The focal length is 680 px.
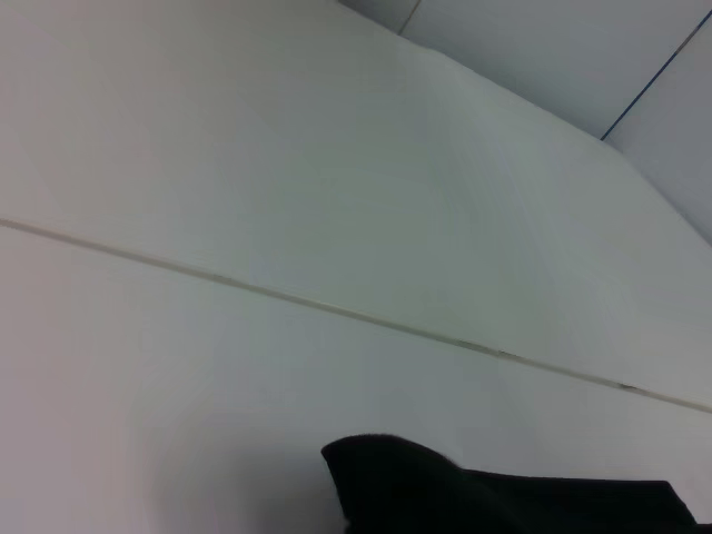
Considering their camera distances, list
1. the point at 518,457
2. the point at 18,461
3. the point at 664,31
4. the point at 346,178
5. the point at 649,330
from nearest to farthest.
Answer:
the point at 18,461, the point at 518,457, the point at 346,178, the point at 649,330, the point at 664,31

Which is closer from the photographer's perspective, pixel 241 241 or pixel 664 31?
pixel 241 241

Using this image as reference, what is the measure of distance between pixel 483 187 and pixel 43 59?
35.2 centimetres

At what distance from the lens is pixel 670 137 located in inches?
39.23

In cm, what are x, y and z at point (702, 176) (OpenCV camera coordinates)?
(48.6, -13.0, 94.0)

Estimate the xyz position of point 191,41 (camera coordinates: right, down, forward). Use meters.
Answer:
(-0.106, -0.156, 0.464)

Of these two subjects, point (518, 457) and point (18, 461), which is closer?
point (18, 461)

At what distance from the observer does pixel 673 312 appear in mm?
598

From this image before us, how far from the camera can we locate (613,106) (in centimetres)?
105.8

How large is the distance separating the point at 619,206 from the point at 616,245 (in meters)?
0.140

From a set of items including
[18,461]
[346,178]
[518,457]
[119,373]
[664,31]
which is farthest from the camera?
[664,31]

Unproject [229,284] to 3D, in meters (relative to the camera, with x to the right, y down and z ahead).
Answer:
(-0.051, 0.006, 0.292)

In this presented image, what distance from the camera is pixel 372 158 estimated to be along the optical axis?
1.590 ft

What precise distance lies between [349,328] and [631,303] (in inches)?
13.03

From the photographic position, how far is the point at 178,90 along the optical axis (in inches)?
15.72

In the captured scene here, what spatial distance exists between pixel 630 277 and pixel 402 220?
0.277 meters

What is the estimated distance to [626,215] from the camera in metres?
0.766

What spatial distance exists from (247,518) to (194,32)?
14.57 inches

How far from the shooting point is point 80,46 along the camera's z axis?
0.376 m

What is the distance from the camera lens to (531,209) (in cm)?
59.8

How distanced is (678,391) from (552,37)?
649mm

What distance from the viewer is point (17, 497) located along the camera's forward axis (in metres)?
0.178

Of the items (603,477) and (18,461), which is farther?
(603,477)
